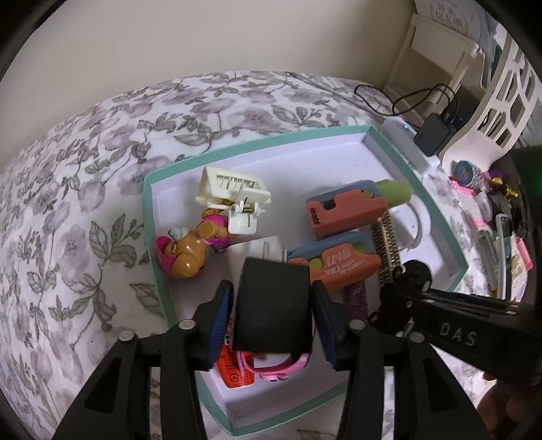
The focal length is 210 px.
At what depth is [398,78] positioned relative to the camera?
38.2cm

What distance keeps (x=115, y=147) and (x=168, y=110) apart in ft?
0.335

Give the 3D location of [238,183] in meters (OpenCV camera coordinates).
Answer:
(-0.024, -0.037, 0.153)

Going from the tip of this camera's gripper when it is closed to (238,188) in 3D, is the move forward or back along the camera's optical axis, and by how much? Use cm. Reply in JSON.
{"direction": "forward", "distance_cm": 1.9}

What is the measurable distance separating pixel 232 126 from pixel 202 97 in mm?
112

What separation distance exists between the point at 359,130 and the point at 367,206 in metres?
0.147

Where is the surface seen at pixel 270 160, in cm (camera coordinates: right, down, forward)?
(0.0, -8.0, 22.0)

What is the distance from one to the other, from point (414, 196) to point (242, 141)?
7.72 inches

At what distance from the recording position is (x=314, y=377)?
0.133m

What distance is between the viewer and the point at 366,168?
235mm

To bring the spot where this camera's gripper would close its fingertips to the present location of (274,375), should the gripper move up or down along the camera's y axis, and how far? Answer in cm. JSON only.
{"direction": "down", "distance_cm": 5.8}

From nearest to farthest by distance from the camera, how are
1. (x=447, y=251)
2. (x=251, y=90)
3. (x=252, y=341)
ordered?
(x=252, y=341)
(x=447, y=251)
(x=251, y=90)

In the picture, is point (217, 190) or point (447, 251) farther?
point (447, 251)

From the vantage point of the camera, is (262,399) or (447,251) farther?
(447,251)

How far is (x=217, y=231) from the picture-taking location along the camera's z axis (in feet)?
0.448

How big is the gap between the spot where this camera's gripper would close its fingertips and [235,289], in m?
0.025

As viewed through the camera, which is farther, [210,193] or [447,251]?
[447,251]

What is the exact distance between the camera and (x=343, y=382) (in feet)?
0.386

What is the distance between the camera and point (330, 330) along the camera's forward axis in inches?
3.01

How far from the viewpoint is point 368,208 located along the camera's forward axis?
15.8 centimetres

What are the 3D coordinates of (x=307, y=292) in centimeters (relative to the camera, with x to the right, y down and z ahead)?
(2.0, 3.2, 10.7)

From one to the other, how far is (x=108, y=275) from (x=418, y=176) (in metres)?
0.415

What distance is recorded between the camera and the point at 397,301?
12.2 centimetres

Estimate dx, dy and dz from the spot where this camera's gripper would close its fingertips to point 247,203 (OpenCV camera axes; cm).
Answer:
(-1.5, -5.4, 1.1)

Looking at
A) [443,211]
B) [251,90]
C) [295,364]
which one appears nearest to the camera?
[295,364]

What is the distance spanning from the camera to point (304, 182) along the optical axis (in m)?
0.212

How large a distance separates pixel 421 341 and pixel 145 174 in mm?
274
